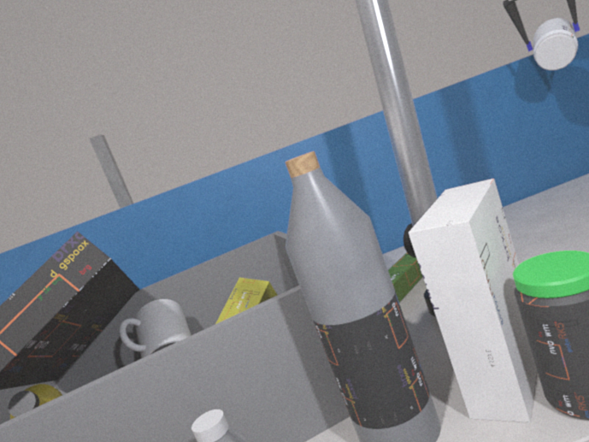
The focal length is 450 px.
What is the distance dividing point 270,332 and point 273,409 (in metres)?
0.089

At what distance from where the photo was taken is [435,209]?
0.467 meters

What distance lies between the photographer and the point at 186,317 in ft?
2.806

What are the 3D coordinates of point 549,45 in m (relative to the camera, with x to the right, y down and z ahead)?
(0.494, -0.339, 0.864)

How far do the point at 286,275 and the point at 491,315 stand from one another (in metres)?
0.534

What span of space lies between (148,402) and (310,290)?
212mm

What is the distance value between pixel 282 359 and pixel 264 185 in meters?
0.594

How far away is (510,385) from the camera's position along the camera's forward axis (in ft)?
1.392

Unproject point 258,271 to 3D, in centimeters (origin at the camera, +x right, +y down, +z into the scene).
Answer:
(-7.1, 10.0, 89.0)

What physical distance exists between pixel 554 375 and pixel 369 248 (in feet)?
0.672

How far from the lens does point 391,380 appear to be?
423 mm

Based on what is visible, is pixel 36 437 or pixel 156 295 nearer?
pixel 36 437

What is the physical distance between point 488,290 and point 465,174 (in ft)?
2.457

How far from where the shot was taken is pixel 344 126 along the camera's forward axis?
1.046m

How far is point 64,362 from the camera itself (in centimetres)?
73.4

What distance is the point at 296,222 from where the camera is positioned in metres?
0.419

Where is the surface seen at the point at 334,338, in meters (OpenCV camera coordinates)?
(0.038, 0.112, 0.425)

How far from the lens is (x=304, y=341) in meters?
0.513

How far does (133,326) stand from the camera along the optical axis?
0.829 meters
